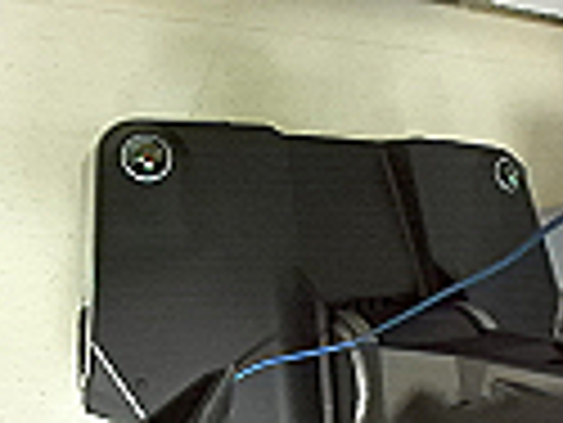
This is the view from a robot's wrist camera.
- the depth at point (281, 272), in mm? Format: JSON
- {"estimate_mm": 464}
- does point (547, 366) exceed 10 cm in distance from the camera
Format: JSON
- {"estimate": true}
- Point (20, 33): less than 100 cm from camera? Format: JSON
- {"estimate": true}
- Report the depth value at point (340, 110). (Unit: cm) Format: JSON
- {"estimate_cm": 91.2}
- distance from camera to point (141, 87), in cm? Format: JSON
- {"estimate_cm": 76.4}
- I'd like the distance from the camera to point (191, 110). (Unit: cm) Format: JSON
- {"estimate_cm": 79.0}
